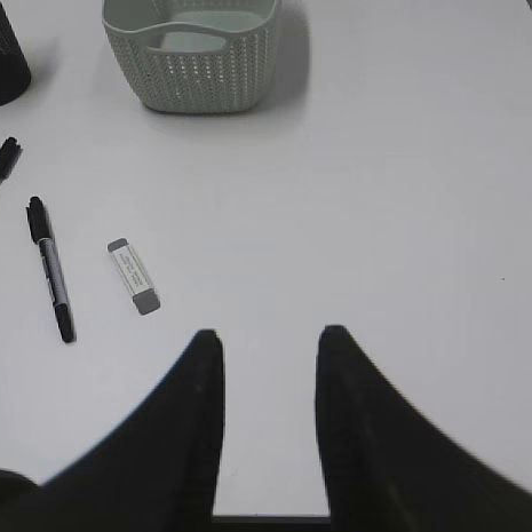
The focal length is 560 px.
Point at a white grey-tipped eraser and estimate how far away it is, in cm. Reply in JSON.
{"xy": [129, 266], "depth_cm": 40.0}
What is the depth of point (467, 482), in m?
0.067
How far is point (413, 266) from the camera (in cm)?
40.5
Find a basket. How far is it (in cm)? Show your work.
Location: (192, 56)
Opposite edges: (116, 56), (275, 56)
Size in the image = 275 - 116 = 159 px
Real size ≈ 13.4 cm
Depth = focal length × real size / size in the image = 560 × 13.4 / 159 = 47.2 cm
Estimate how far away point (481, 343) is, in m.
0.367
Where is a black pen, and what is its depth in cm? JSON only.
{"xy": [38, 217], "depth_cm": 43.3}
